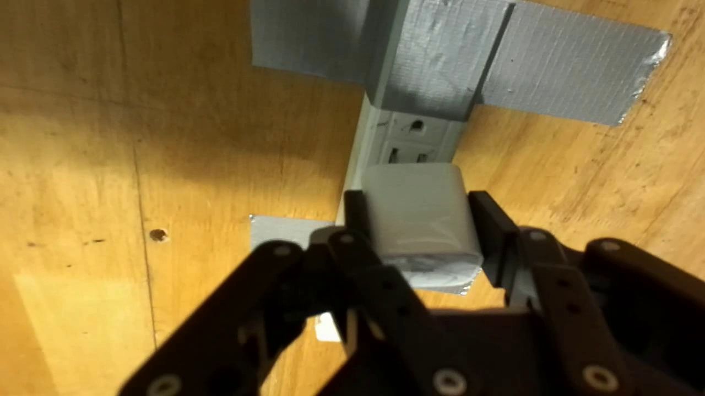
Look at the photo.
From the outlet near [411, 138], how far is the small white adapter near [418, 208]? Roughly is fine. approx. 4 cm
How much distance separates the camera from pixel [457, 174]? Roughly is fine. approx. 17 cm
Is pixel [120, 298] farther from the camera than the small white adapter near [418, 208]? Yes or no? yes
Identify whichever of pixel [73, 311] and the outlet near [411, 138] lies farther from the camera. pixel [73, 311]
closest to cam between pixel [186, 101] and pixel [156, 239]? pixel [186, 101]
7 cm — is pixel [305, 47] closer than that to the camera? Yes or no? no
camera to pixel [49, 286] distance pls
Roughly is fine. approx. 25 cm
